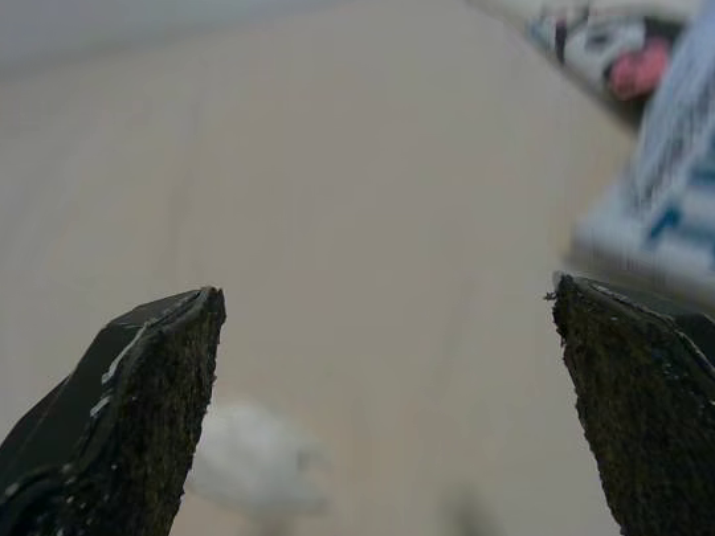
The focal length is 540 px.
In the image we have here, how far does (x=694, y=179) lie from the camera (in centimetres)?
26.3

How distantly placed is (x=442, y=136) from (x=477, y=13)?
31.9 cm

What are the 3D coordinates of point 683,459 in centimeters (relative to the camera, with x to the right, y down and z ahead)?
(4.0, 2.4, 6.8)

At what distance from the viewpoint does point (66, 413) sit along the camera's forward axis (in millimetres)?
62

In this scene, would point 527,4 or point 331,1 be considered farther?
point 331,1

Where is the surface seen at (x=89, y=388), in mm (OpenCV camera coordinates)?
(-33, 15, 65)

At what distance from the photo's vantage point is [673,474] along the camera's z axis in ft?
0.232

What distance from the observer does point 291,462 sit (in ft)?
0.742

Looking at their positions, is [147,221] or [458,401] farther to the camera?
[147,221]

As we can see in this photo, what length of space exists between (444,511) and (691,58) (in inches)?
10.21

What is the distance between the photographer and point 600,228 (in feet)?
0.955

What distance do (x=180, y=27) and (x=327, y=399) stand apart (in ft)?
2.485

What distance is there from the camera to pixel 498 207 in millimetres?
337

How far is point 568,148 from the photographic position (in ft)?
1.220

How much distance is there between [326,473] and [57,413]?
177mm

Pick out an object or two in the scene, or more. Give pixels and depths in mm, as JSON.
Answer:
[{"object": "small white crumpled wad", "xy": [257, 462], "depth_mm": 226}]

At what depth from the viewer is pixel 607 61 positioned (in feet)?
1.327

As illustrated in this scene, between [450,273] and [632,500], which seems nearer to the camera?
[632,500]
